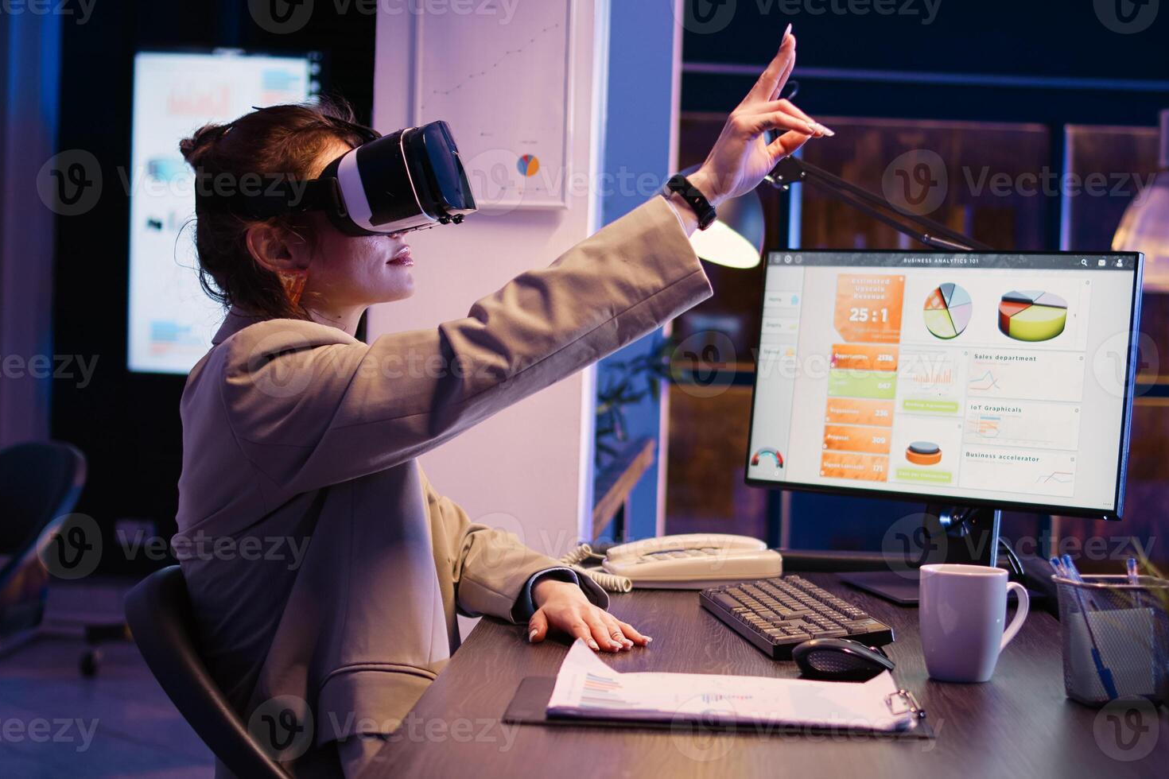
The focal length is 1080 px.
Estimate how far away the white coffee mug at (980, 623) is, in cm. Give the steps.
Edges: (973, 564), (973, 683)
Physical size parallel to the image plane ≈ 11.6 cm
Size in pixels = 683 - 564 = 119 px
Distance = focal length * physical size / size in pixels = 1080 * 11.6 / 119 = 105.3 cm
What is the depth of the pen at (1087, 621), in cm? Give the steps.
Edges: (1069, 556), (1087, 705)
Physical size parallel to the image plane ≈ 13.7 cm
Size in pixels = sqrt((1087 - 1069)^2 + (705 - 556)^2) = 150 px
Distance = focal length * physical size / size in pixels = 1080 * 13.7 / 150 = 98.6 cm
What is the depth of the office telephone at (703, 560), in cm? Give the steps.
Edges: (602, 561), (782, 560)
Physical size parallel to the image plane ≈ 26.4 cm
Size in pixels = sqrt((782 - 602)^2 + (561 - 560)^2) = 180 px
Distance = focal length * physical size / size in pixels = 1080 * 26.4 / 180 = 158.4 cm
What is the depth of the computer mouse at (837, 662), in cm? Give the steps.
Edges: (792, 657), (893, 662)
Physical size parallel to the image plane ≈ 9.8 cm
Size in pixels = sqrt((893 - 792)^2 + (662 - 657)^2) = 101 px
Distance = focal length * physical size / size in pixels = 1080 * 9.8 / 101 = 104.8 cm
